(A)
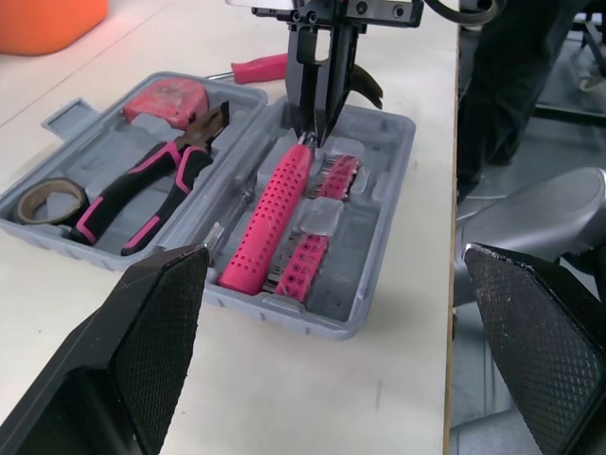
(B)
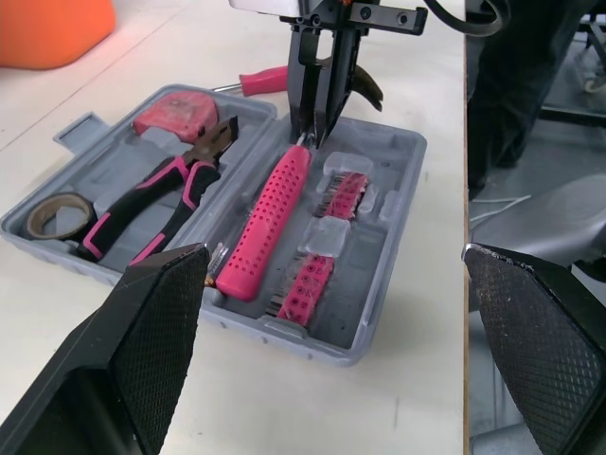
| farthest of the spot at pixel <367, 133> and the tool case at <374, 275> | The spot at pixel <367, 133>. |
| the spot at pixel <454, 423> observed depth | 17.9 cm. |
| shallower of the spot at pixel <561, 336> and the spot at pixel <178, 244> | The spot at pixel <561, 336>. |
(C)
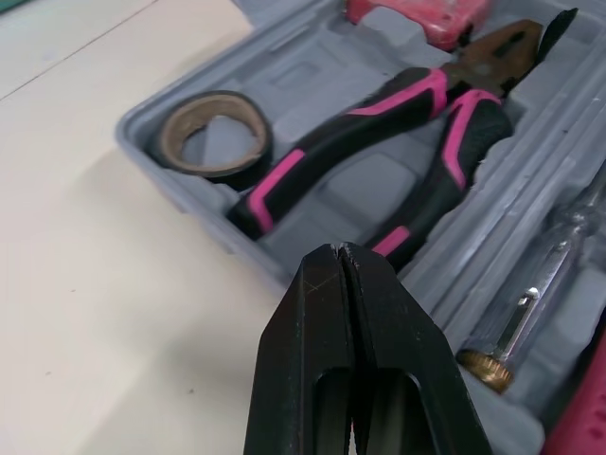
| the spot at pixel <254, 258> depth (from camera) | 10.7 cm. |
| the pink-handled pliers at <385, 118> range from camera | 13.8 cm. |
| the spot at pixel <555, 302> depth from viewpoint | 10.7 cm. |
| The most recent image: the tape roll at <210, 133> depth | 13.9 cm. |
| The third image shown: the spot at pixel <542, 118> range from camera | 13.5 cm. |
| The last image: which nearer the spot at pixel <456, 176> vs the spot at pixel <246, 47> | The spot at pixel <456, 176>. |
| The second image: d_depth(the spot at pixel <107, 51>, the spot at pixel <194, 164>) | 16.8 cm. |
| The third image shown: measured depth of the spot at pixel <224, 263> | 12.0 cm. |
